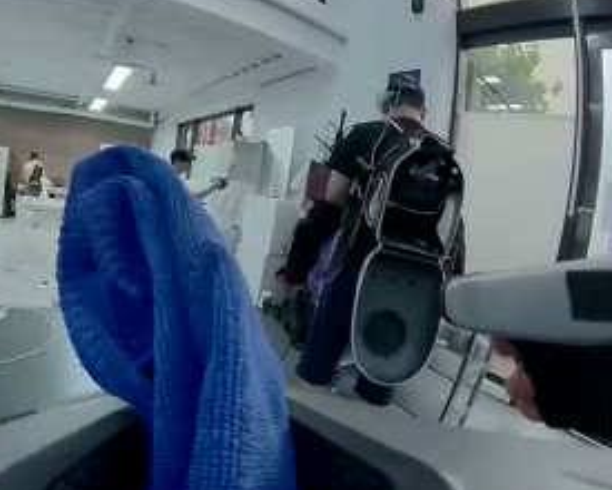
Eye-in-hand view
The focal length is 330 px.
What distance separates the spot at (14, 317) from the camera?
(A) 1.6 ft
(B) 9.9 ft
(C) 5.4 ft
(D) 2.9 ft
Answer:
(C) 5.4 ft
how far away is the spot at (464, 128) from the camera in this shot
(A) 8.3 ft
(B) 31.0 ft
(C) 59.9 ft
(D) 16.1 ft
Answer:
(A) 8.3 ft
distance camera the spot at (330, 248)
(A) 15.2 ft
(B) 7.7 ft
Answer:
(B) 7.7 ft
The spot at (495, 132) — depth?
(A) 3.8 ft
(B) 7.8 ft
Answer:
(B) 7.8 ft
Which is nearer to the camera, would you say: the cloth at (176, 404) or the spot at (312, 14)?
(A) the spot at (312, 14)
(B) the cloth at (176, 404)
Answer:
(B) the cloth at (176, 404)
